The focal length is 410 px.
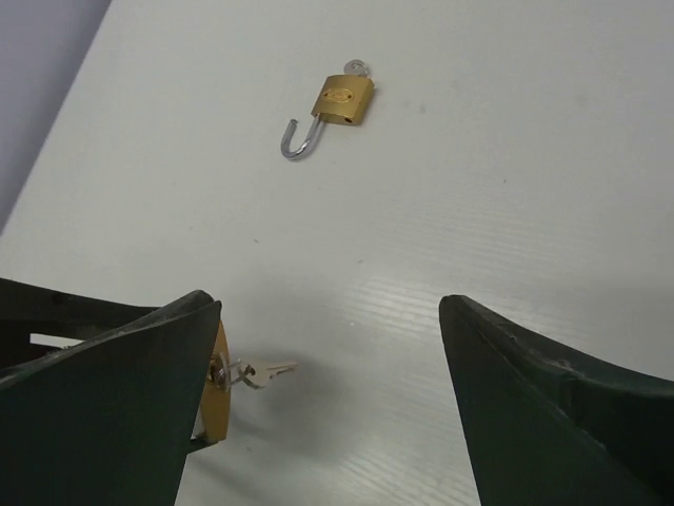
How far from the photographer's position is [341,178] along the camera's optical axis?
347 millimetres

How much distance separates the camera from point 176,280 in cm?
40.6

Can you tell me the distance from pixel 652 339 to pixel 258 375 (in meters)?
0.21

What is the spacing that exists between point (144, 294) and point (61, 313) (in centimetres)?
21.5

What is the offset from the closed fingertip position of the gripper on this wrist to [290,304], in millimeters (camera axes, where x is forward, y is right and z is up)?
(183, -33, -25)

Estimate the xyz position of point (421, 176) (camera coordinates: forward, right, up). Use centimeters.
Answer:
(31.1, 6.6, 5.5)

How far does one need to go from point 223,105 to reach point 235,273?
20.4 cm

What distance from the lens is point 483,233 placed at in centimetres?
27.5

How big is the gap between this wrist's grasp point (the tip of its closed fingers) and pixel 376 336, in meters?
0.15

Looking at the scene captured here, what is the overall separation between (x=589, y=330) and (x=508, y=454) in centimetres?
16.9

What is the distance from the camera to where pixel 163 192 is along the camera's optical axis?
18.20 inches

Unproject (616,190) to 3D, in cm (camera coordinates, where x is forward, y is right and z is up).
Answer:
(24.5, 16.9, 3.6)

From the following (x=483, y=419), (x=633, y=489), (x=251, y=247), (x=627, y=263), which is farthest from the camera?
(x=251, y=247)

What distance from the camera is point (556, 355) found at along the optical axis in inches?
3.46

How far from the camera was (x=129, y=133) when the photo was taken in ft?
1.78

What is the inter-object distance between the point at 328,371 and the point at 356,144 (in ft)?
0.61

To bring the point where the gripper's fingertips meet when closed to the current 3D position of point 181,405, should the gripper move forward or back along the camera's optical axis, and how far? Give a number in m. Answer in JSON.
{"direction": "back", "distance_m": 0.035}

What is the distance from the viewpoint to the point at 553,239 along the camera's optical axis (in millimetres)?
254

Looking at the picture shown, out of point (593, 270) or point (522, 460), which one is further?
point (593, 270)

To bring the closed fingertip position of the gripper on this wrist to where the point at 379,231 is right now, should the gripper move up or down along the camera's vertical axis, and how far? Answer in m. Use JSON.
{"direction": "up", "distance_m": 0.033}

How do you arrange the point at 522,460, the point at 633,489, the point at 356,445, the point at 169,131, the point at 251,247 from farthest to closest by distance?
the point at 169,131 > the point at 251,247 > the point at 356,445 > the point at 522,460 > the point at 633,489

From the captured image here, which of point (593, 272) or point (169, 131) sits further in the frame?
point (169, 131)

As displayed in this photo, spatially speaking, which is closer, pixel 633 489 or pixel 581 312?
pixel 633 489

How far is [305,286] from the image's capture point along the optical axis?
1.084 ft

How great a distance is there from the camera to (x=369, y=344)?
0.29m

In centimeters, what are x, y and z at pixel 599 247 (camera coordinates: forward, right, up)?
(24.0, 15.6, 0.2)
